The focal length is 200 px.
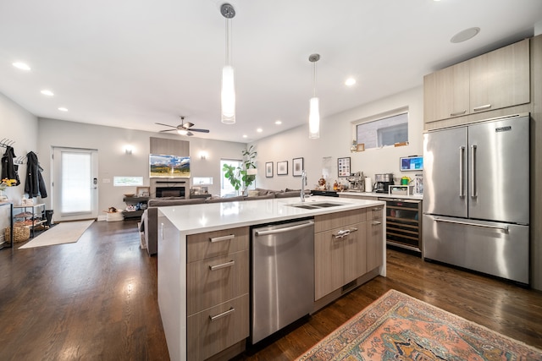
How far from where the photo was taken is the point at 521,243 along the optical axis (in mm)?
2137

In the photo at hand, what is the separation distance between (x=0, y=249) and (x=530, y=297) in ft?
23.4

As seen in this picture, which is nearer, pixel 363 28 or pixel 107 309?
pixel 107 309

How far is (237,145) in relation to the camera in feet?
27.9

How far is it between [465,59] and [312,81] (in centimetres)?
205

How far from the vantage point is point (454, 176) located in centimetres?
257

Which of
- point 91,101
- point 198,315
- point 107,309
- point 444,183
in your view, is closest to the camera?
point 198,315

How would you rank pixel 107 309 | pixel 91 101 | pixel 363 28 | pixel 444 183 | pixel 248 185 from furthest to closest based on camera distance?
pixel 248 185 > pixel 91 101 > pixel 444 183 > pixel 363 28 > pixel 107 309

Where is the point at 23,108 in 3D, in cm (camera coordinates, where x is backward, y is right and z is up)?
(-441, -551, 160)

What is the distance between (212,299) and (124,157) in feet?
22.2

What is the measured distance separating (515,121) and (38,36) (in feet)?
17.4

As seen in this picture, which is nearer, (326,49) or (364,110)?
(326,49)

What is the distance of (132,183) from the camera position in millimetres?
6379

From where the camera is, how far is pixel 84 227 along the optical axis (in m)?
4.77

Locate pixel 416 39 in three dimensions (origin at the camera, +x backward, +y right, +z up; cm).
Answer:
(-229, 167, 163)

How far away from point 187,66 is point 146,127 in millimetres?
4182

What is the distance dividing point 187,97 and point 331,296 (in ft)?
13.2

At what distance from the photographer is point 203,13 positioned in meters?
1.92

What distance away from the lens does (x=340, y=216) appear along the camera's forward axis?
189 centimetres

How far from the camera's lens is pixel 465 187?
2.47 meters

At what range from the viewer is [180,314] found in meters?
1.04

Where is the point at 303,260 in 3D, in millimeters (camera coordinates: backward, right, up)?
(-1571, 258, -637)

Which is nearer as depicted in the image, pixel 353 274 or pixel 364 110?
pixel 353 274
